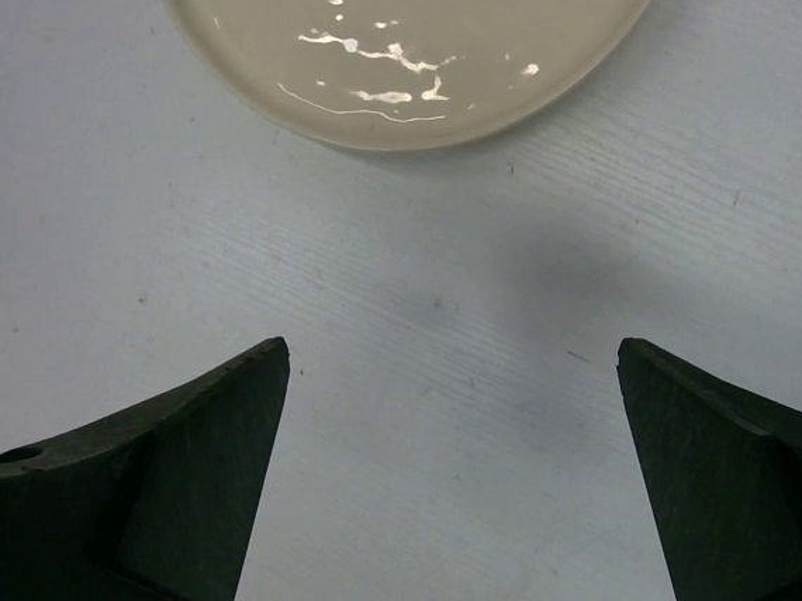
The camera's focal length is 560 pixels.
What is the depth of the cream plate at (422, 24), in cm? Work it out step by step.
Actual size ≈ 17.9 cm
Edge pixels: (189, 38), (622, 38)
Size in pixels = 622 - 189 = 433 px
Depth = focal length · actual size / size in pixels = 560 · 17.9 / 433 = 23.2 cm
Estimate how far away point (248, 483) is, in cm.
12.1
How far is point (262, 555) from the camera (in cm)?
26.6
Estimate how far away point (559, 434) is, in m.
0.23
